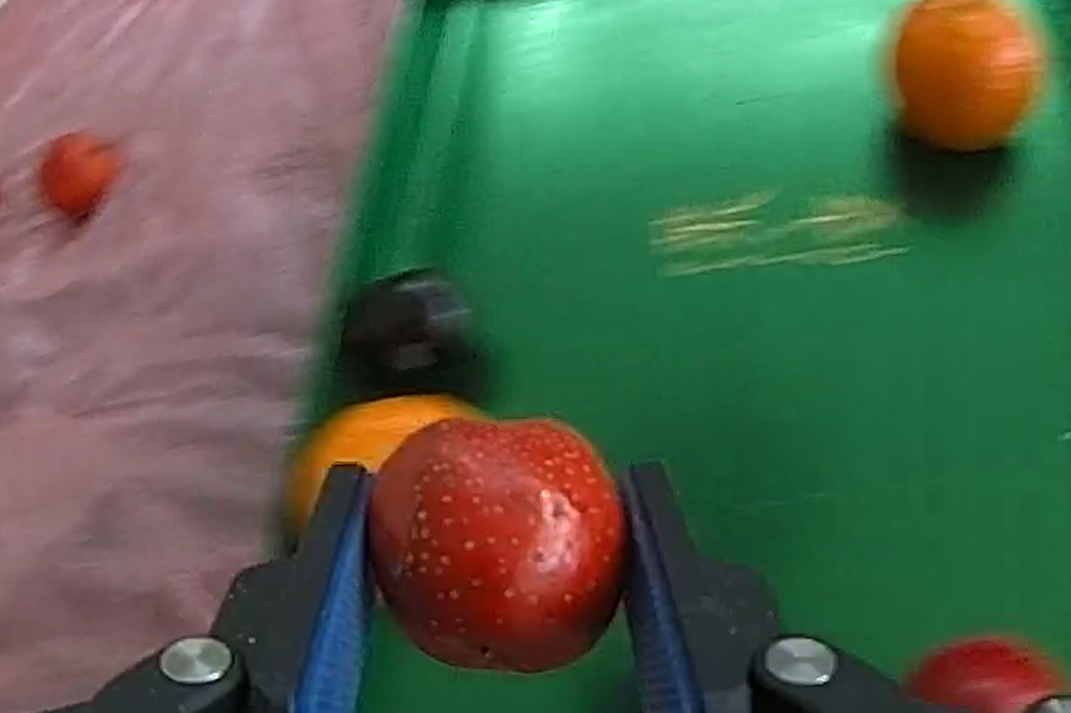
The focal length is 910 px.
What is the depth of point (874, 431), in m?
0.186
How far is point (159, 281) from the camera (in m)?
0.278
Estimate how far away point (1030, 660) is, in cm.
12.9
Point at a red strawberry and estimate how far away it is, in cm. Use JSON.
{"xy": [496, 542], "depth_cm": 9.7}
